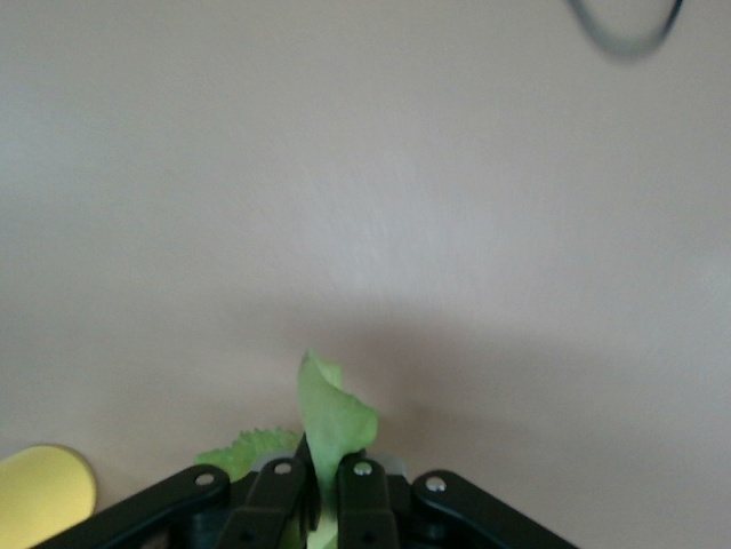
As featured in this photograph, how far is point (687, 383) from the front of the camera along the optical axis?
257 millimetres

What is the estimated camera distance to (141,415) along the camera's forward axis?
0.28 meters

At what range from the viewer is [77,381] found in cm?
28.5

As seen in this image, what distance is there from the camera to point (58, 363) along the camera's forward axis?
286mm

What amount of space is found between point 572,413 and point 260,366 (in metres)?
0.19

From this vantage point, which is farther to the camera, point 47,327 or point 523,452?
point 47,327

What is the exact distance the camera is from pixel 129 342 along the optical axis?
0.928ft

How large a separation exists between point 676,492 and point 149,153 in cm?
38.3

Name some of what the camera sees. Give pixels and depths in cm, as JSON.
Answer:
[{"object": "lettuce leaf", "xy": [331, 429], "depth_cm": 12.9}]

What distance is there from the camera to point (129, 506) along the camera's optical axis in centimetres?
10.2

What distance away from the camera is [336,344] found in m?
0.27

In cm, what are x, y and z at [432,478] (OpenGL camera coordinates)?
(1.6, -5.1, -11.1)

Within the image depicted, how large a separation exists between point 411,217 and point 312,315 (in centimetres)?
8.5

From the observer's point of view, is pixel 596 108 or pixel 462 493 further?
pixel 596 108

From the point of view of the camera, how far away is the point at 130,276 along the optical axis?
28.3 cm

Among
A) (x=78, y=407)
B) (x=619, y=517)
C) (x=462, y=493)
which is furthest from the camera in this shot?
(x=78, y=407)

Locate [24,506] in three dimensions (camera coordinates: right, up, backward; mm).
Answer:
(-188, -126, -240)

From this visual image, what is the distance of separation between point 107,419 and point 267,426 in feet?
0.35
